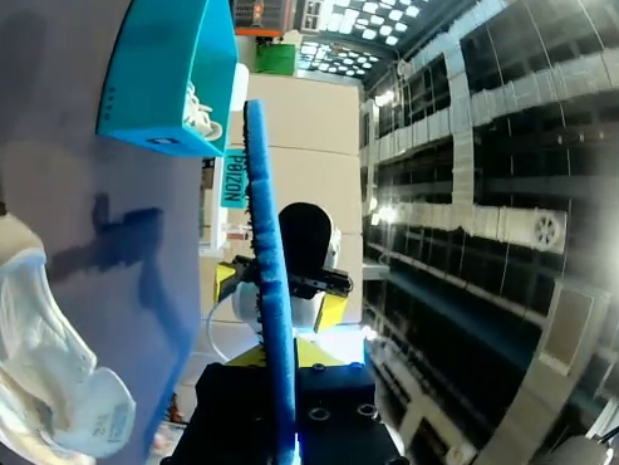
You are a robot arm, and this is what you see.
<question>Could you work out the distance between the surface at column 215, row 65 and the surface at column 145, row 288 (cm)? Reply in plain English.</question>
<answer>Straight-line distance, the surface at column 215, row 65 to the surface at column 145, row 288: 59.6 centimeters.</answer>
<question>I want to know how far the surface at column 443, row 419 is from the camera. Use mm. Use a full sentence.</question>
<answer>In camera coordinates, the surface at column 443, row 419 has a depth of 4507 millimeters.</answer>
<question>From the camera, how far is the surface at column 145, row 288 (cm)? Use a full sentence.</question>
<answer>Relative to the camera, the surface at column 145, row 288 sits at a depth of 47.7 centimeters.</answer>
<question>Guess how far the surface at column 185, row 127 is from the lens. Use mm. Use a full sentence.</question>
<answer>Along the camera's viewing axis, the surface at column 185, row 127 is 300 millimeters out.</answer>
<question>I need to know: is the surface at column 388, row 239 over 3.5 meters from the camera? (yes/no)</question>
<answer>yes</answer>
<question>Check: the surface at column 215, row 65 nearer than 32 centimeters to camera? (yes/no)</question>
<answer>no</answer>
